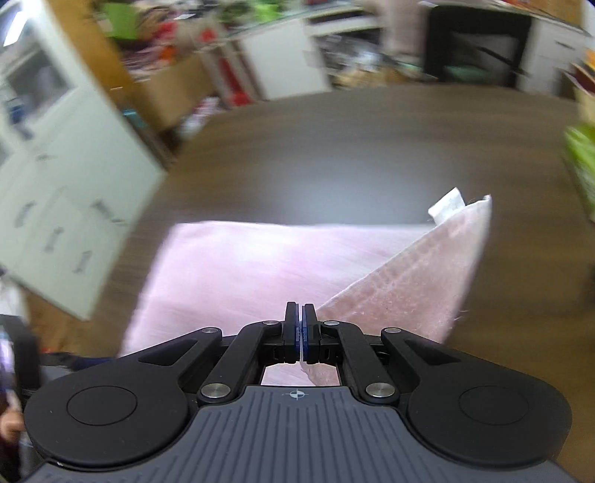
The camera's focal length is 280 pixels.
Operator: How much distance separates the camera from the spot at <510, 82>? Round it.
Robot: 24 inches.
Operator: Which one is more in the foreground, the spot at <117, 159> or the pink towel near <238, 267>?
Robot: The pink towel near <238, 267>.
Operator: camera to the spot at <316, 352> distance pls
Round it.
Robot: 4 inches.
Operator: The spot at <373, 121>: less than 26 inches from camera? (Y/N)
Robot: Y.
